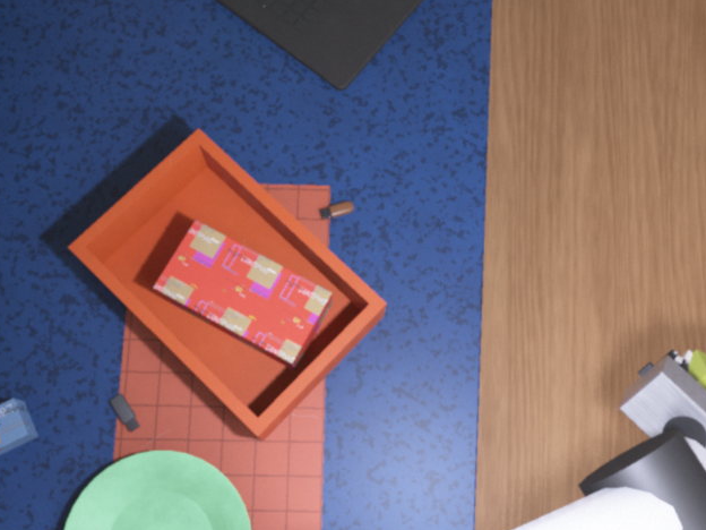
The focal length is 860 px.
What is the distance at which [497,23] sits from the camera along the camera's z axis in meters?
1.820

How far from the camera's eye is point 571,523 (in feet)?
1.964

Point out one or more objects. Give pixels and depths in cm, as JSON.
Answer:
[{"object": "USB stick", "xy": [125, 412], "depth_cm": 98.2}, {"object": "box", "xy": [244, 295], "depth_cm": 96.2}]

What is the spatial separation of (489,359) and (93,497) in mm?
880

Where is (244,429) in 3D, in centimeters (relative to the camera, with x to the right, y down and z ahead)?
(-12.4, 18.9, 98.6)

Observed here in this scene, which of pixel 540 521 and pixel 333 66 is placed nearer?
pixel 540 521

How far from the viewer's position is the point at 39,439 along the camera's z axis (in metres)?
0.980

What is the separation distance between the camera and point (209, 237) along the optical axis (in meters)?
0.979

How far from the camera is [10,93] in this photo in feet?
3.576

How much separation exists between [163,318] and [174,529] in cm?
23.9

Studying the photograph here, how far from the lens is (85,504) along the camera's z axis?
37.11 inches

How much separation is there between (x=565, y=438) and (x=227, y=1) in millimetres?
993

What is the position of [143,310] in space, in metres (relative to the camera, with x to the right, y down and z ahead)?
(-0.230, 0.050, 0.944)

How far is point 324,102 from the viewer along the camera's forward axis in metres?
1.094

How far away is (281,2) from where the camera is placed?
1.117 metres

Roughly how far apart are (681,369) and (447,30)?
54.1cm
